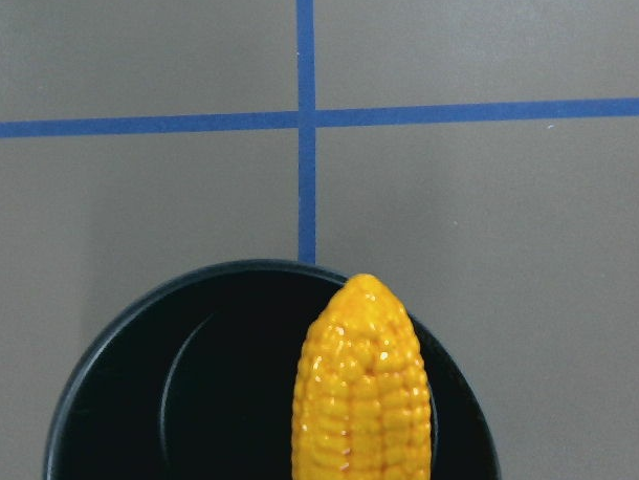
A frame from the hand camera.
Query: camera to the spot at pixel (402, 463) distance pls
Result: Roughly 15.2cm.
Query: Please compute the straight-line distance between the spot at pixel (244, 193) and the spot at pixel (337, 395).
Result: Roughly 15.6cm.
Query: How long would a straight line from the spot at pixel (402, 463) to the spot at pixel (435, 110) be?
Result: Roughly 19.2cm.
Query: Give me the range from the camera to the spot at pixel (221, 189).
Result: Roughly 28.2cm.
